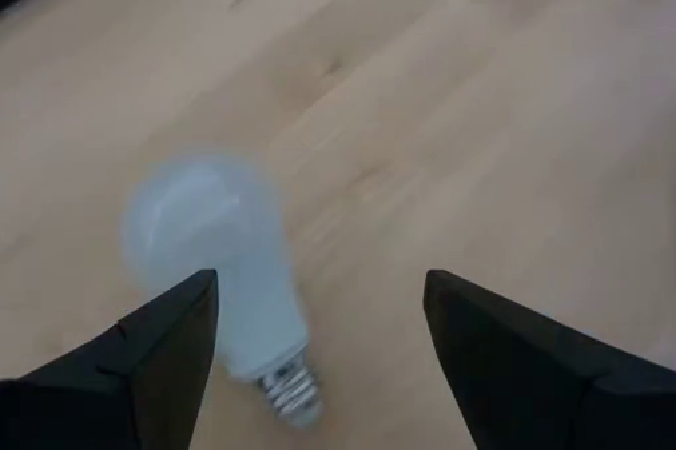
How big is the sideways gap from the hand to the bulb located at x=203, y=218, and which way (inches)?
Left: 1.7 inches
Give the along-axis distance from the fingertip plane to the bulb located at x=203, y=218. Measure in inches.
Approx. 3.3 inches
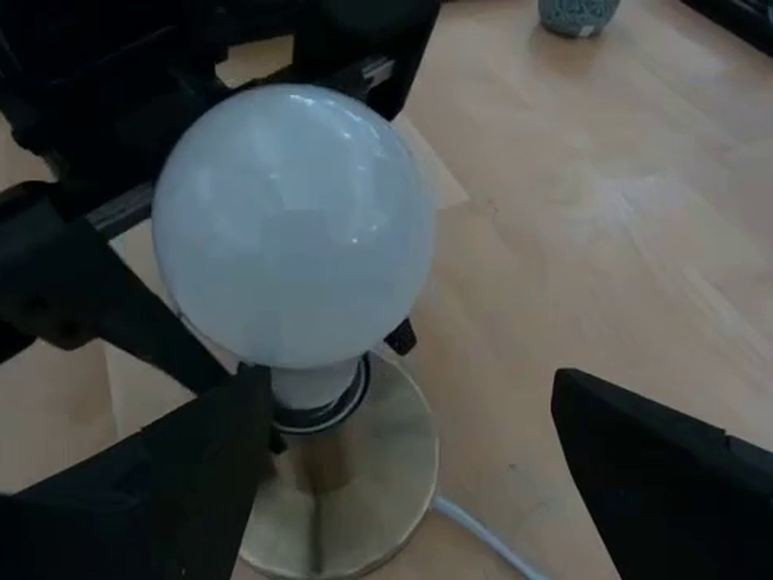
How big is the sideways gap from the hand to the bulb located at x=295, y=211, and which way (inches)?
Left: 0.9 inches
